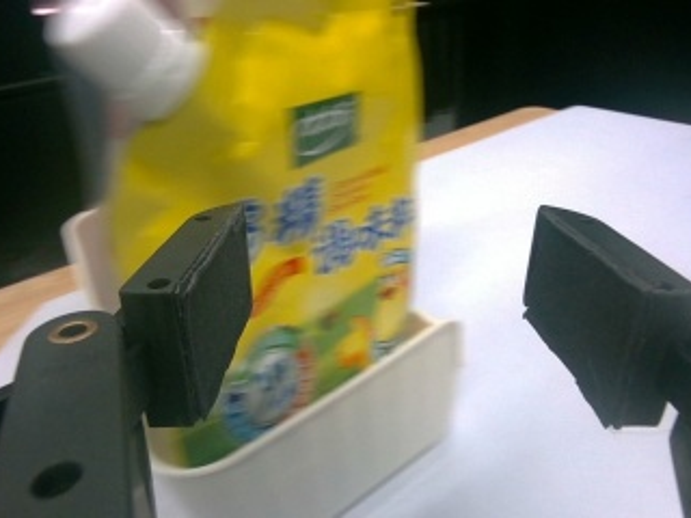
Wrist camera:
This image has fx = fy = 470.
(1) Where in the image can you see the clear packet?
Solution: I can't find the clear packet in this picture.
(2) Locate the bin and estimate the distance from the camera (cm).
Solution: (357, 421), 18.4 cm
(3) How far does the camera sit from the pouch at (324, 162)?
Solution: 15.8 cm
